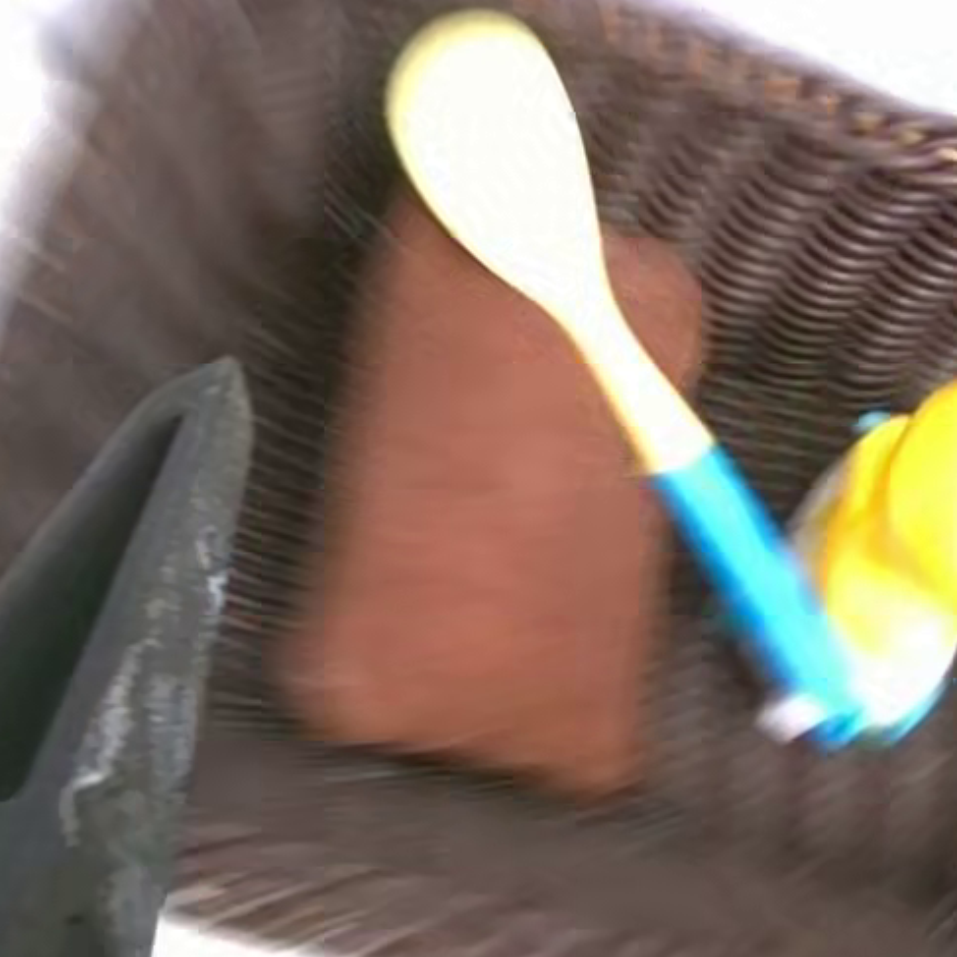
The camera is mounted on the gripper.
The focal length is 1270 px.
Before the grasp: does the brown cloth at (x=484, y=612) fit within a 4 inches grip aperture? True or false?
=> True
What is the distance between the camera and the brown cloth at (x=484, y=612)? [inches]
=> ~11.0 inches
